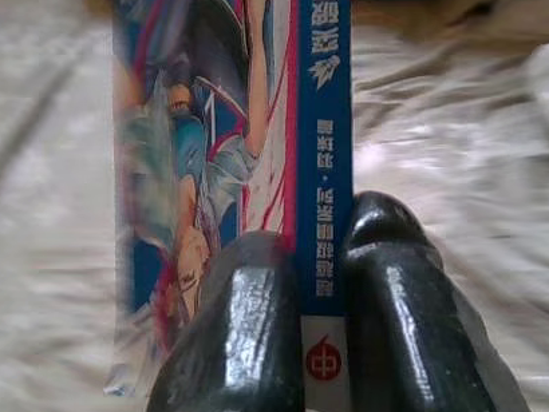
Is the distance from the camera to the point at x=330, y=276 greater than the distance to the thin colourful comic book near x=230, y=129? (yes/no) No.
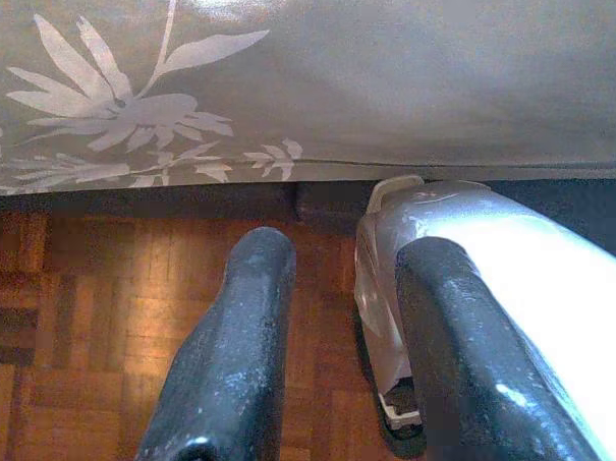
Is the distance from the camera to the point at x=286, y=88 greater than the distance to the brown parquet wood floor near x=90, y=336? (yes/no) No.
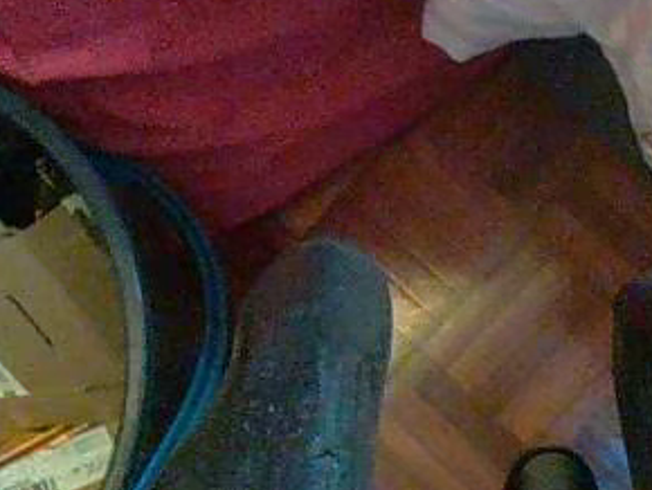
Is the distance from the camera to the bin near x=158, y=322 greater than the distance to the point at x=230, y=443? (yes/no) Yes.
